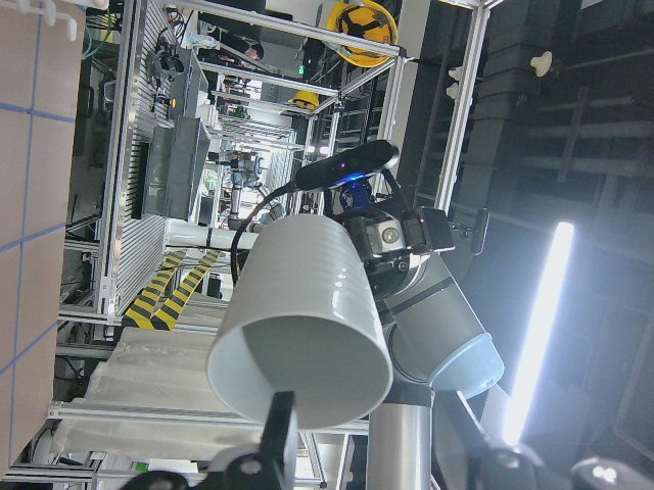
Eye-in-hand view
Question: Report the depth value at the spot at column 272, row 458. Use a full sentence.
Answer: The spot at column 272, row 458 is at a depth of 115 mm.

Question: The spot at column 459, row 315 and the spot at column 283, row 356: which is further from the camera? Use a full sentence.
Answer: As for the spot at column 459, row 315 and the spot at column 283, row 356, the farther away is the spot at column 459, row 315.

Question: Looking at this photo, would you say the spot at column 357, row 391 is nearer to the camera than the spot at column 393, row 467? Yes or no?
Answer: yes

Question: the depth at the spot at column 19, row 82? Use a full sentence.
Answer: The estimated depth of the spot at column 19, row 82 from the camera is 792 mm.

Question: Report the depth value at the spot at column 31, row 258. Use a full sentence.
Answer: From where the picture was taken, the spot at column 31, row 258 is about 951 mm away.

